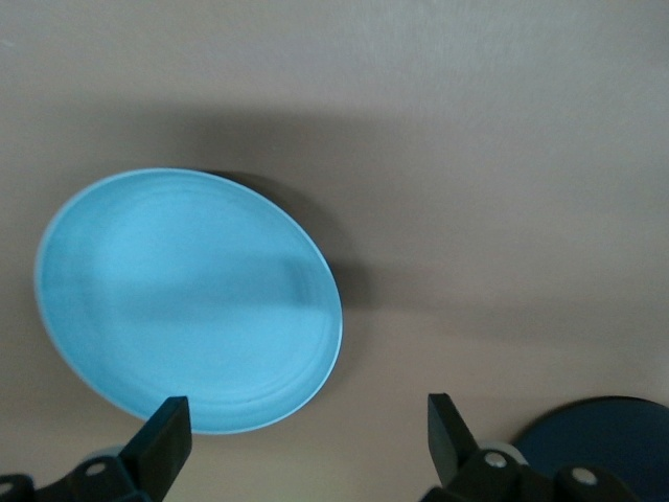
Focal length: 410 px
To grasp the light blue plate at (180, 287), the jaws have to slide left.
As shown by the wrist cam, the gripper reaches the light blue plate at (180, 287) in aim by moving up.
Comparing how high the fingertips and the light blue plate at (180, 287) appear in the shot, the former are lower.
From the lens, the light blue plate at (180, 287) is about 0.283 meters away.
